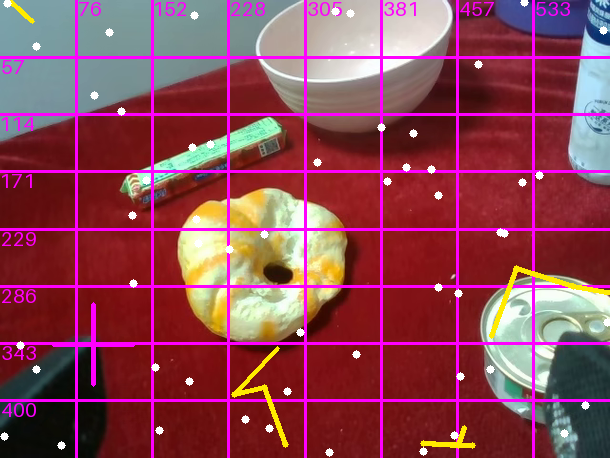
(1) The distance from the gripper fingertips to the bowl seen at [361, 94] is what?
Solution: 304 mm
